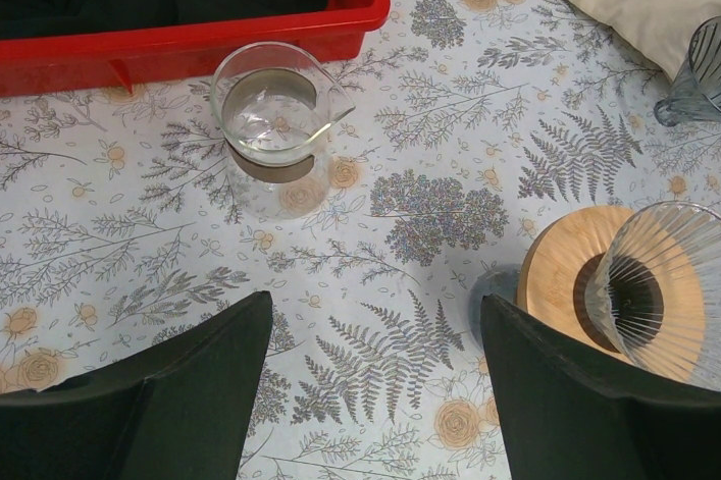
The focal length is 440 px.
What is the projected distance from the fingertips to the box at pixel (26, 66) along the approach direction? approx. 20.7 cm
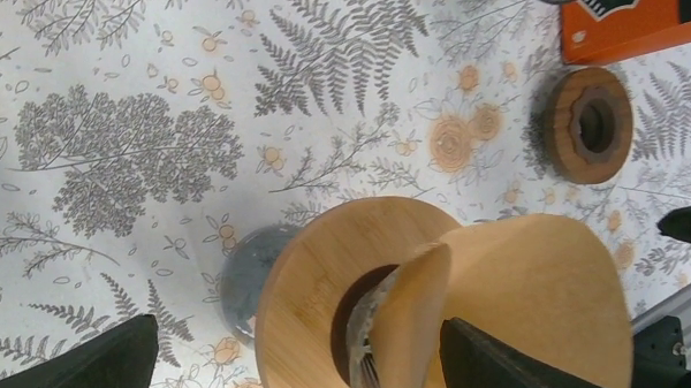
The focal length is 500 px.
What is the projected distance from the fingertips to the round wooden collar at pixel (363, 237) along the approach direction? approx. 6.0 cm
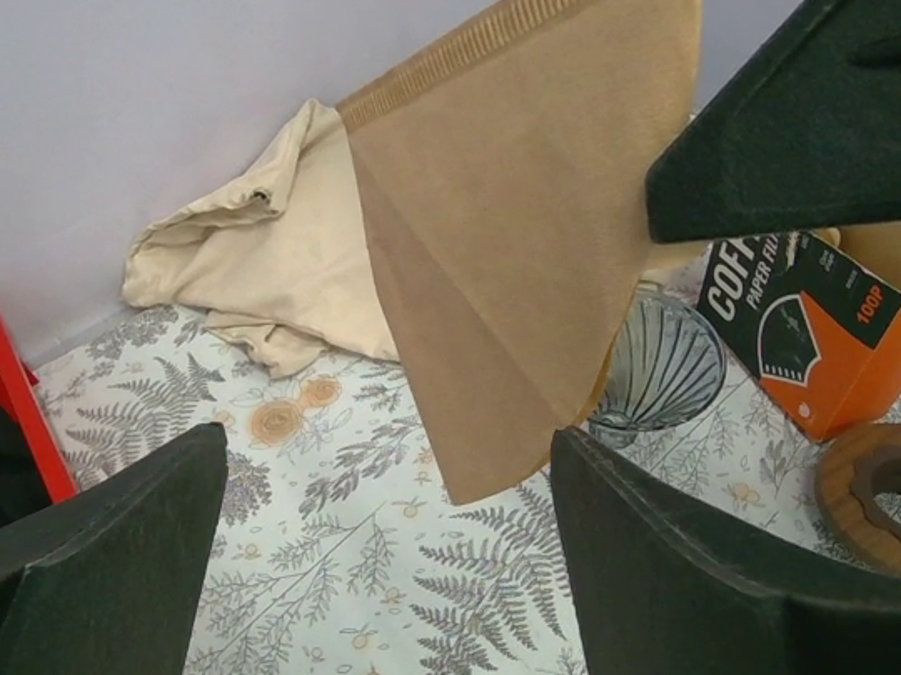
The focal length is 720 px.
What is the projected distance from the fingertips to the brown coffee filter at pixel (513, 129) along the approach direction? approx. 4.3 cm
